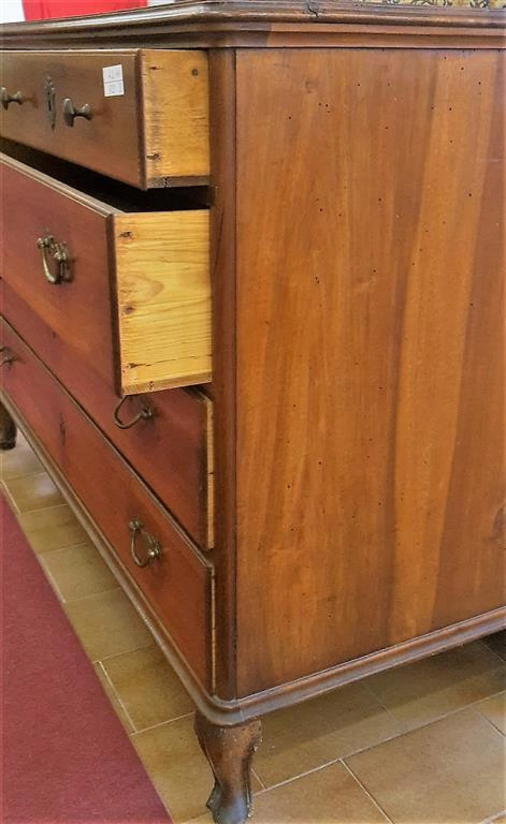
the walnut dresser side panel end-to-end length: 0.74 meters
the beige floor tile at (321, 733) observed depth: 1.90 meters
